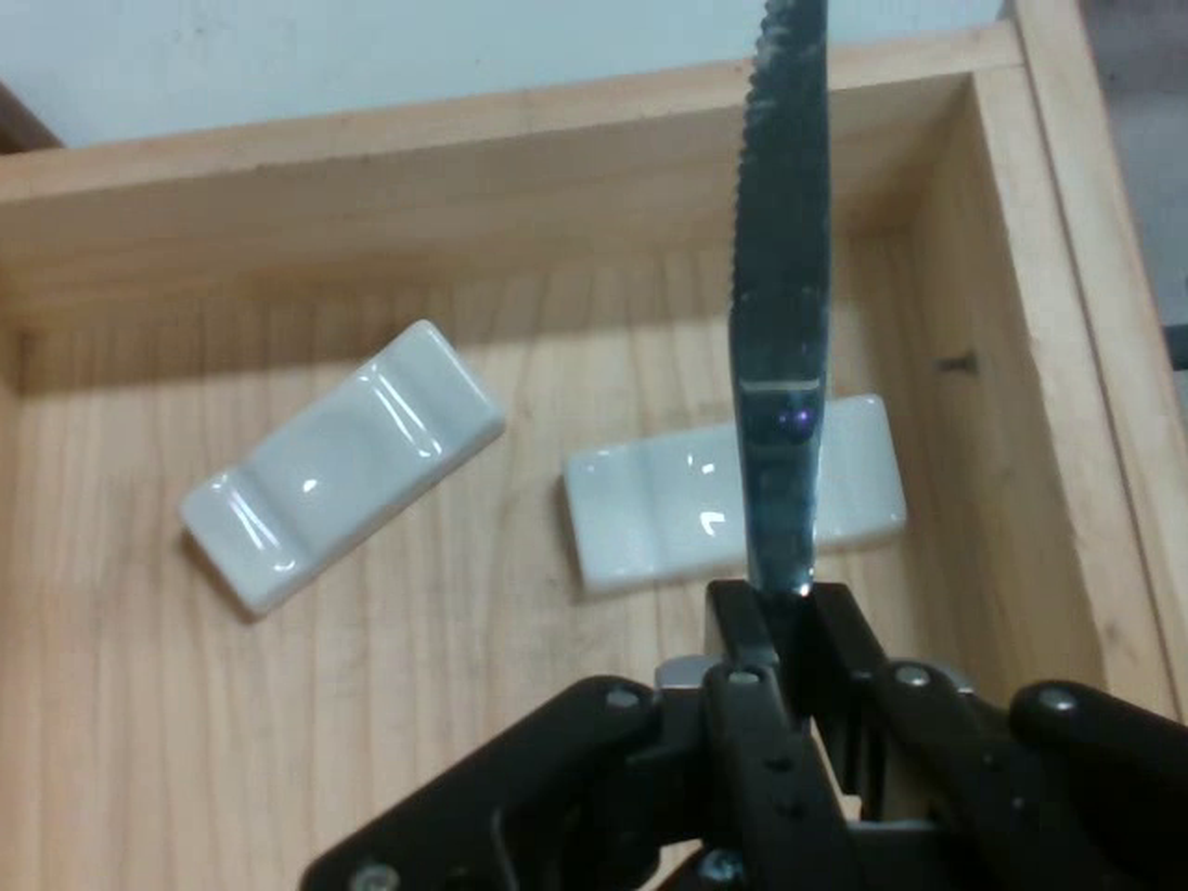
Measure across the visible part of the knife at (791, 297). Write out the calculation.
Physical size ≈ 1.4 cm
Edge pixels: (732, 296), (829, 298)
Size in pixels = √((829 − 732)² + (298 − 296)²) = 97 px
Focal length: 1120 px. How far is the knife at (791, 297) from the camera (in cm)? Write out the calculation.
Depth = focal length × physical size / size in pixels = 1120 × 1.4 / 97 = 16.2 cm
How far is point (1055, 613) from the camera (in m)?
0.31
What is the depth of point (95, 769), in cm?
37.8
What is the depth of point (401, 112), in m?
0.35
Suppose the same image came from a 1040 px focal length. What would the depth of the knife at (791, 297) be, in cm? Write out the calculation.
Depth = focal length × physical size / size in pixels = 1040 × 1.4 / 97 = 15.0 cm
